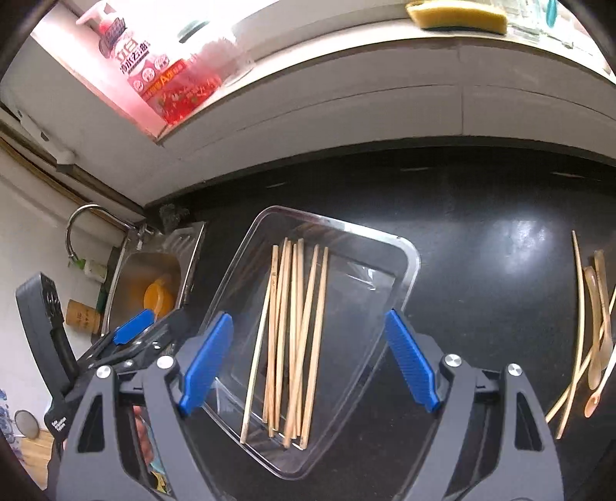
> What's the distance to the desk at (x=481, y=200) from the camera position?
22.5 cm
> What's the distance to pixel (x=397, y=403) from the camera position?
19.0 cm
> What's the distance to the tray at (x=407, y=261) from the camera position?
20.0 cm
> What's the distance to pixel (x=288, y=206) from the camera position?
35.1 cm
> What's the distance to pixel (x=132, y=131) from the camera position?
29.3 cm
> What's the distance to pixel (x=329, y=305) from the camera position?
26.4 cm
